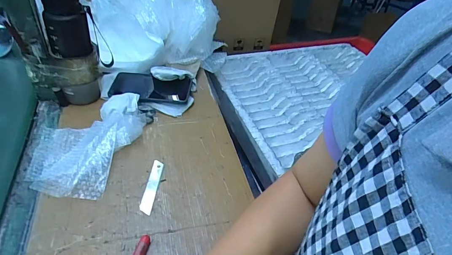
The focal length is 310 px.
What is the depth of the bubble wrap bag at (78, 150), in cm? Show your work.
Edges: (124, 94), (58, 197)
True size ≈ 21.0 cm
Apparent size = √((124 - 58)² + (197 - 94)²) = 122 px
Depth = focal length · true size / apparent size = 310 · 21.0 / 122 = 53.4 cm
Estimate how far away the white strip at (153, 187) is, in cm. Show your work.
Edges: (159, 161), (143, 213)
True size ≈ 8.5 cm
Apparent size = √((159 - 143)² + (213 - 161)²) = 54 px
Depth = focal length · true size / apparent size = 310 · 8.5 / 54 = 48.8 cm
